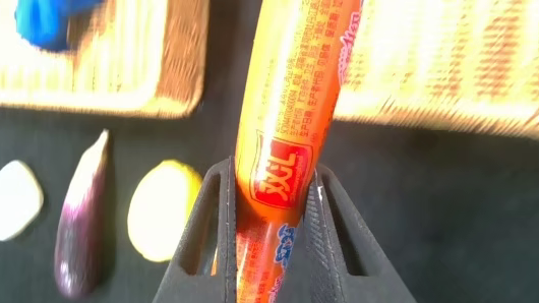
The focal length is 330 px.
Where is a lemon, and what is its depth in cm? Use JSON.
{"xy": [167, 191], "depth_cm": 26.6}
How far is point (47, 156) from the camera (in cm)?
38.8
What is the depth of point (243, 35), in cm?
28.5
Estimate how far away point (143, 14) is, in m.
0.315
